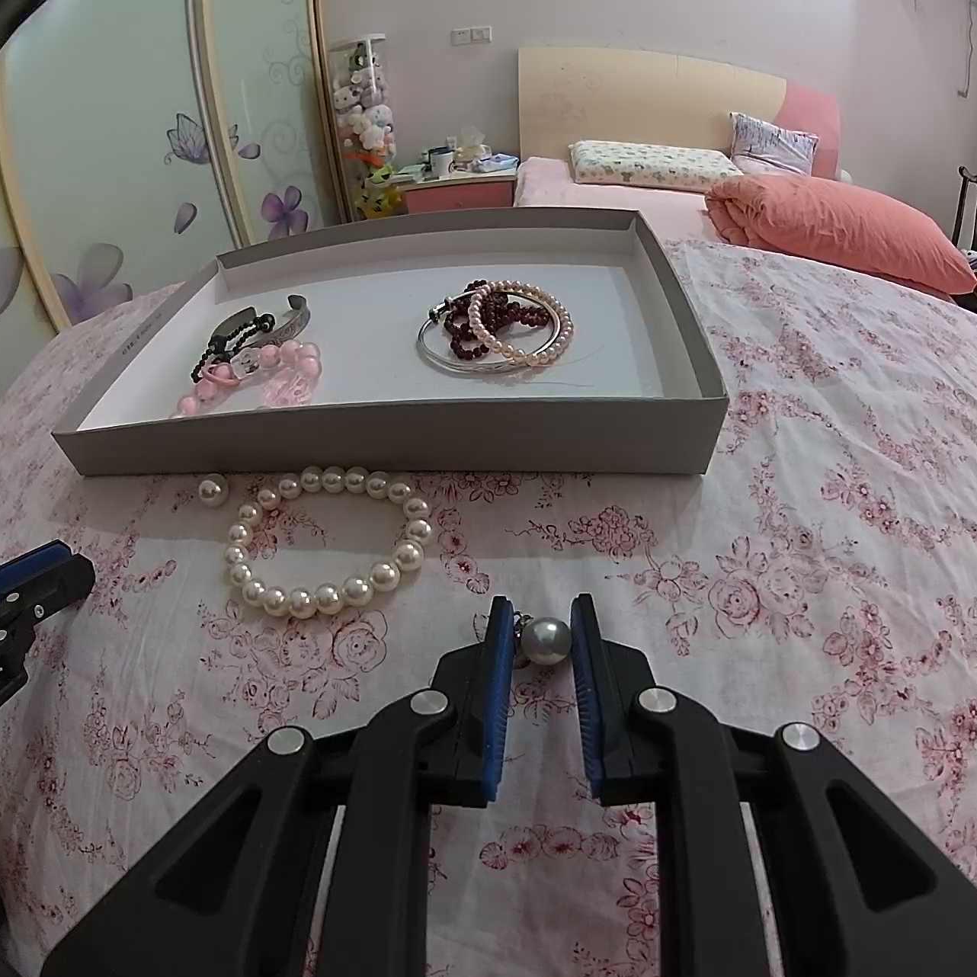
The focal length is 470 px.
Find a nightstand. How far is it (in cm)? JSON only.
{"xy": [465, 190], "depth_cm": 156.7}
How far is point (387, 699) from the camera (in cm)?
11.4
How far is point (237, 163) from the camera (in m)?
1.02
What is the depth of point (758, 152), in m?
1.47
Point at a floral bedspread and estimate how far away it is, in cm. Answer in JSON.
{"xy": [905, 558], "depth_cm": 13.6}
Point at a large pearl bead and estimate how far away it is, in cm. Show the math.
Location: (545, 638)
Endpoints: (546, 617), (546, 665)
Span in pixels = 665 - 617 = 48 px
Real span ≈ 1.3 cm
Distance = focal length * real span / span in pixels = 470 * 1.3 / 48 = 12.7 cm
